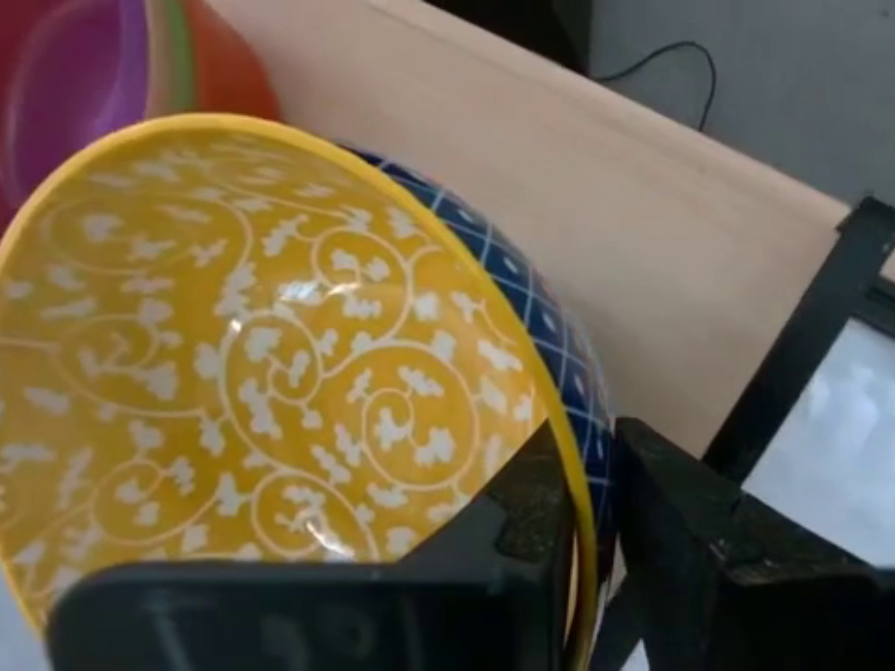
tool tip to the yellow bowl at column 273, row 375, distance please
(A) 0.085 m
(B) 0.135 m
(A) 0.085 m
